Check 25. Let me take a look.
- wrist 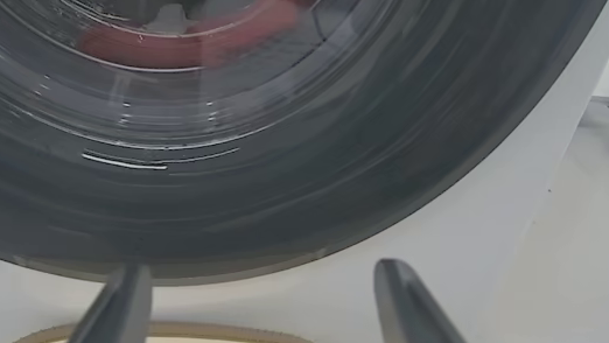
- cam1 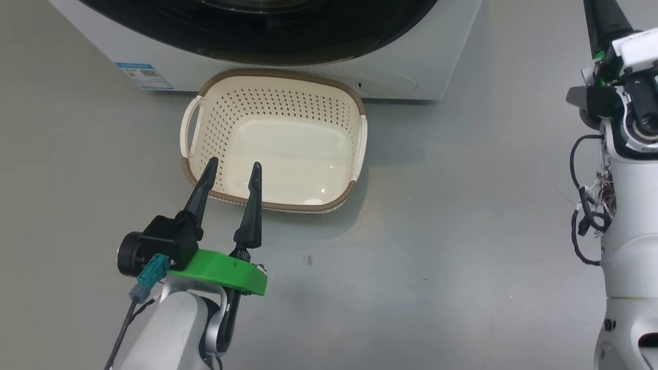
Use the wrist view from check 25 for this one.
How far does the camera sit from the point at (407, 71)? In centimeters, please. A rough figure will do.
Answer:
roughly 34 cm
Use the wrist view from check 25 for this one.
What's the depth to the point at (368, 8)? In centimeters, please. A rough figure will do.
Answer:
roughly 34 cm
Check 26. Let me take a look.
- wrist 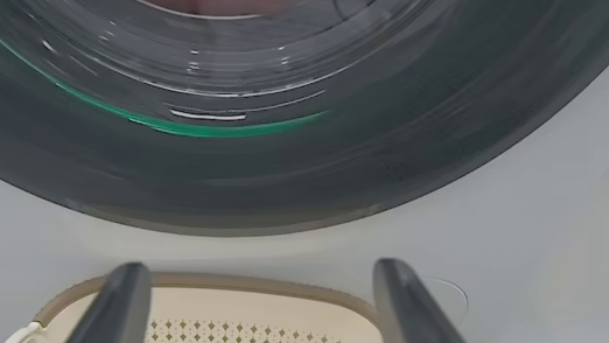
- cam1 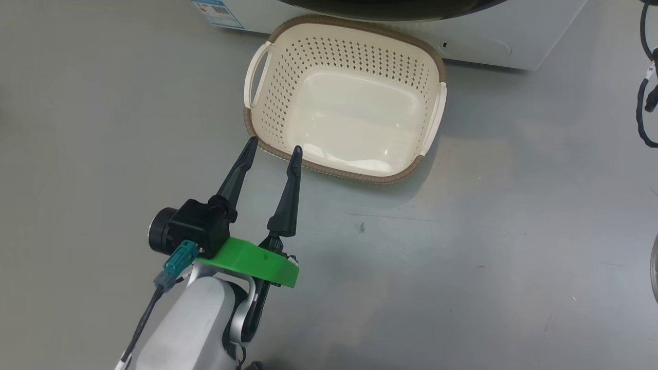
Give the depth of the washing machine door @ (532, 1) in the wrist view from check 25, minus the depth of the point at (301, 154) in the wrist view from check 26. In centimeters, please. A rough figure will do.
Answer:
-5 cm
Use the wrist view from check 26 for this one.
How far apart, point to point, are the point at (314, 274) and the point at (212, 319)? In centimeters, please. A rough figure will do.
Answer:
roughly 9 cm
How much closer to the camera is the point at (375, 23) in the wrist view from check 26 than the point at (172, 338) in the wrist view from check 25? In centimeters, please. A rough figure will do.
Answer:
9 cm
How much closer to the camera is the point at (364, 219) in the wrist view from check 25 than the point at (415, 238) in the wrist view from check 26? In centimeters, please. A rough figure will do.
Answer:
9 cm
